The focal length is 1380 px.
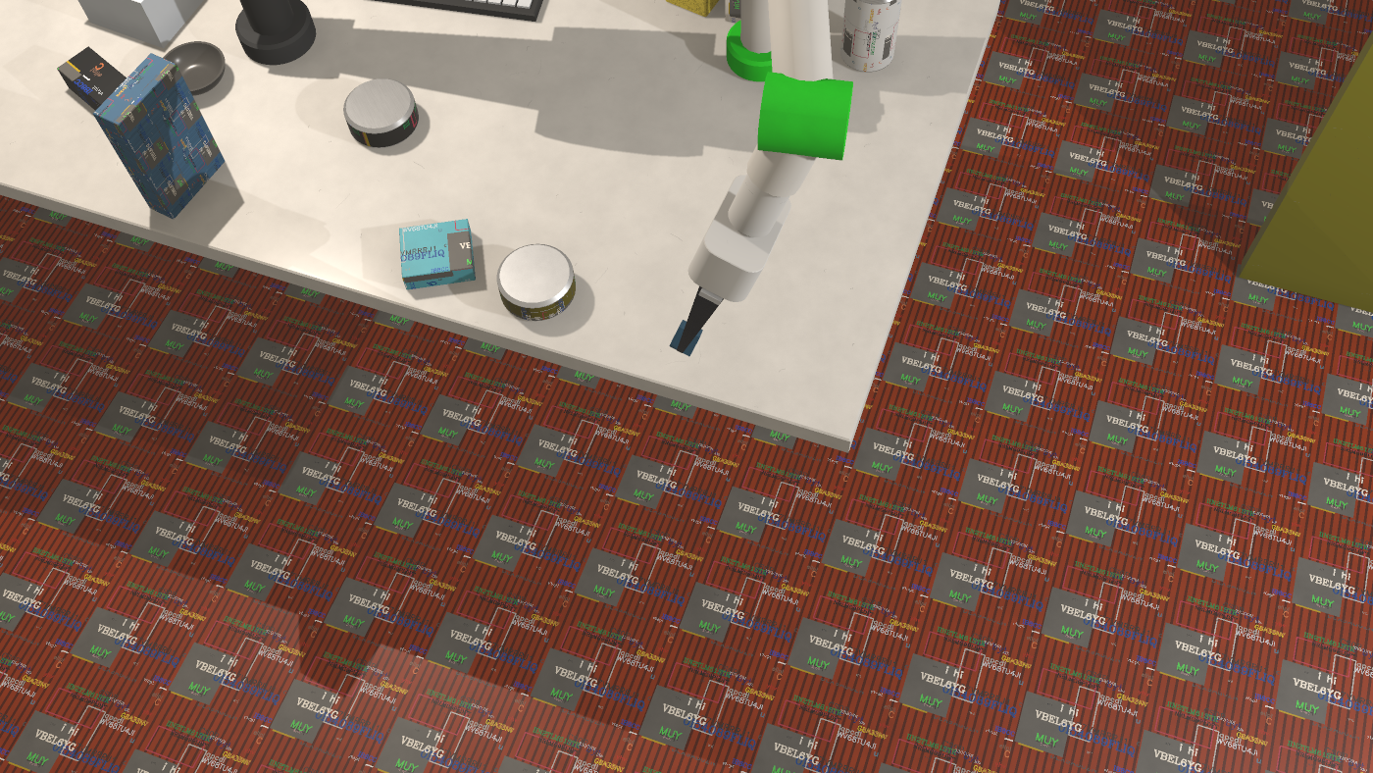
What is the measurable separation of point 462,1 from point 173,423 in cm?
87.0

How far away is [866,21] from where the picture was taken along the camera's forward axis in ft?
5.30

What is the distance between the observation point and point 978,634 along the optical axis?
1972 millimetres

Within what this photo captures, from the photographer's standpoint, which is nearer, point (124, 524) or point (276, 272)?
point (276, 272)

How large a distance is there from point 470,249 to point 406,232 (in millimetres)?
78

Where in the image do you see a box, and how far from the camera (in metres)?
(436,254), 1.546 metres

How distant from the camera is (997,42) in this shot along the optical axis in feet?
8.28

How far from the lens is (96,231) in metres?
2.37

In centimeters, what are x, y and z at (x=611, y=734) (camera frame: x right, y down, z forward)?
(-10.4, 48.3, 191.6)

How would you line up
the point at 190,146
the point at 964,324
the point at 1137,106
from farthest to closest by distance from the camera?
the point at 1137,106, the point at 964,324, the point at 190,146

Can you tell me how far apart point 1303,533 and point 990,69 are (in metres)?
0.98

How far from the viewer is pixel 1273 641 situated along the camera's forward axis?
6.417ft

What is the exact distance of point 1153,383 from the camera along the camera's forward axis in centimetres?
216.6

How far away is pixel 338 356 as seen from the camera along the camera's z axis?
7.315 feet

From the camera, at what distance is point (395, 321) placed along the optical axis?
2260 millimetres

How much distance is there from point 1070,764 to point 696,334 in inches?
37.59

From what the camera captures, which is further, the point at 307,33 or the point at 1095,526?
the point at 1095,526

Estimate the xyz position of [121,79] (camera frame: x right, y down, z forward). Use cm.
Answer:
(-68.5, -37.2, 167.2)
